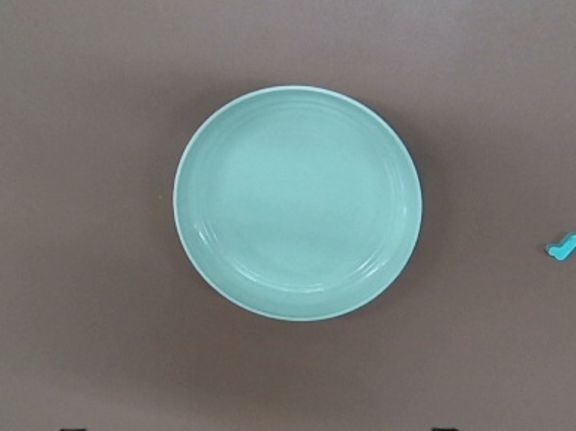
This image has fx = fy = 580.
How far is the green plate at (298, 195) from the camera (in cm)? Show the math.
Real size ≈ 19.5 cm
Opposite edges: (174, 203), (420, 203)
Apparent size = 420 − 174 = 246 px
Depth = focal length × real size ÷ apparent size = 580 × 19.5 ÷ 246 = 46.0 cm
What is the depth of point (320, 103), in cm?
43.9
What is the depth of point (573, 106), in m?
0.438
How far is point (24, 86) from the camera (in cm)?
46.3
